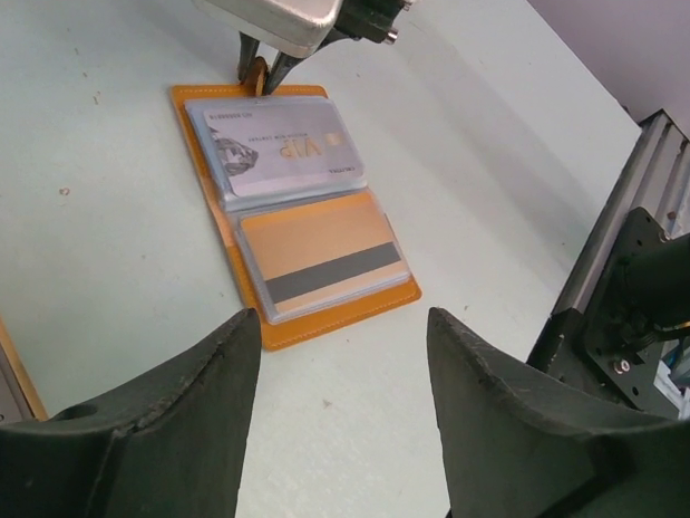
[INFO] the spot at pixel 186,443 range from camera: 8.1 cm
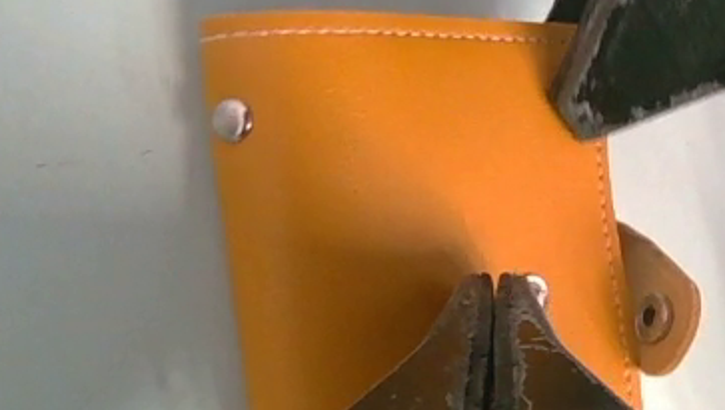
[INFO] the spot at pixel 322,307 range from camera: 13.4 cm
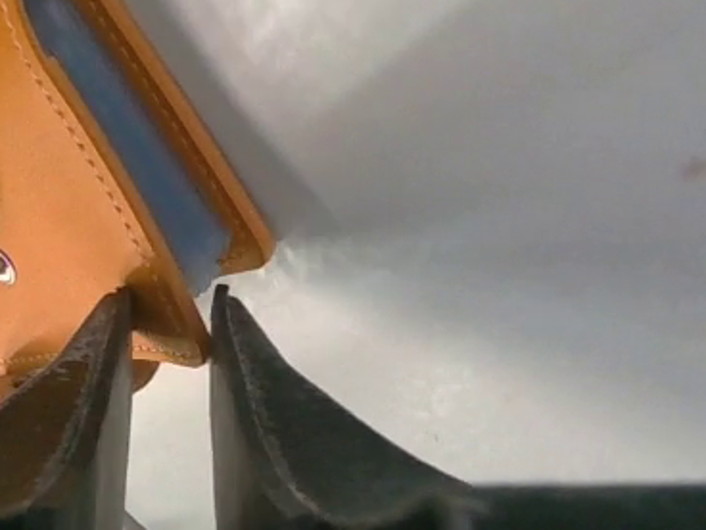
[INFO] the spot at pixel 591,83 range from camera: 10.9 cm
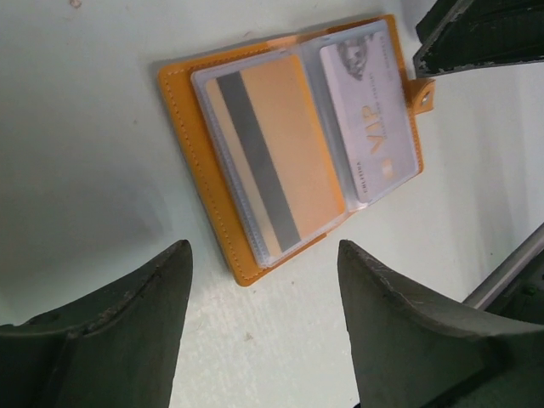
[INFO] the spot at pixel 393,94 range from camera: 21.6 cm
